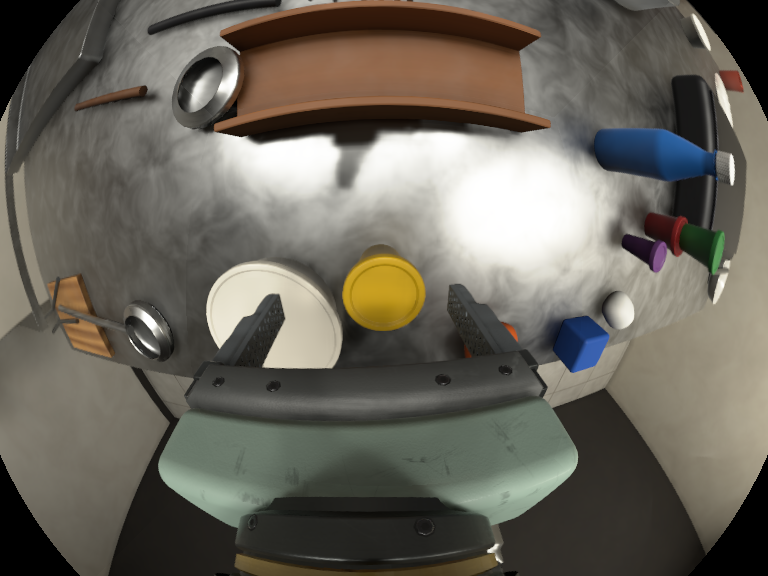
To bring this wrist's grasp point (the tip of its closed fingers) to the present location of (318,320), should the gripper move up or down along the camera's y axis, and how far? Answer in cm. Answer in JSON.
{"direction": "down", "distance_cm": 2.0}

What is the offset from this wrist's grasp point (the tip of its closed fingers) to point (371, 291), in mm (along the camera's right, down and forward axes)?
(4, -7, 23)

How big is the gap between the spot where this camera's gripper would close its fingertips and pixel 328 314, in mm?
66

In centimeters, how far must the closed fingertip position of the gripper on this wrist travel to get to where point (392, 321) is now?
4.4

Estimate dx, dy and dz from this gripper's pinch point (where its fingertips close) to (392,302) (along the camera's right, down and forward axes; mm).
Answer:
(19, 2, 28)

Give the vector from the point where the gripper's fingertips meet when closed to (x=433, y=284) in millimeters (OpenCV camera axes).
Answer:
(65, -13, 102)

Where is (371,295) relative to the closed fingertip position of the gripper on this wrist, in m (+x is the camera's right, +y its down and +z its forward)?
(0.003, -0.004, 0.025)

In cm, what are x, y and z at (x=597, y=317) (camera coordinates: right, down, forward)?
(34.9, 4.8, 30.7)

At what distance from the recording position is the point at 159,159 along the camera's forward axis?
179 mm

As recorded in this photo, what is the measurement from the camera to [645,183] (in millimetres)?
211

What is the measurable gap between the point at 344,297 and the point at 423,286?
5.9 centimetres

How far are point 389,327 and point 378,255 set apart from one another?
59 millimetres

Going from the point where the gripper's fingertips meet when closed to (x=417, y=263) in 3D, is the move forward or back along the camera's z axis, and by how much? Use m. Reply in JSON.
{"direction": "forward", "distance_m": 0.091}

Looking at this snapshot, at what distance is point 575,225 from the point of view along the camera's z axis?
241mm

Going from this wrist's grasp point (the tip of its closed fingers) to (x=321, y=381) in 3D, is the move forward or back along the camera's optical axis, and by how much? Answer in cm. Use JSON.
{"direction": "back", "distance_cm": 9.4}

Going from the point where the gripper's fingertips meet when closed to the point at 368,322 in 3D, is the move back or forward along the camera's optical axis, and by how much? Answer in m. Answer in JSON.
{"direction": "forward", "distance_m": 0.033}

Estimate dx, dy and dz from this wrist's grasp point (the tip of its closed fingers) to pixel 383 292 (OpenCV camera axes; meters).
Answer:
(0.012, -0.006, 0.024)

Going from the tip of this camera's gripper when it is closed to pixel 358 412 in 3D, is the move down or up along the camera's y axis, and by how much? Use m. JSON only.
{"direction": "down", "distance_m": 0.023}

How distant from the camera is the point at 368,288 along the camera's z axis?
185mm

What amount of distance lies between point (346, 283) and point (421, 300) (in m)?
0.058
